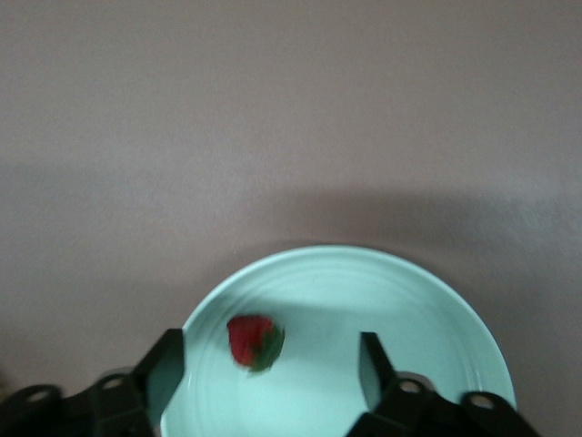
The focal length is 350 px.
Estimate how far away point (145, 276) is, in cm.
22.6
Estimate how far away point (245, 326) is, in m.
0.204
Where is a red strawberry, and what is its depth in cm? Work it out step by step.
Pixel: (255, 342)
Edges: (255, 314), (255, 371)
Apparent span = 371 - 314 = 57 px
True span ≈ 3.2 cm
Distance from the camera = focal length * true span / apparent span = 350 * 3.2 / 57 = 19.6 cm
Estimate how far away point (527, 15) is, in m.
0.200
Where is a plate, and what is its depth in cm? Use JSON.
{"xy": [409, 300], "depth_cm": 20.7}
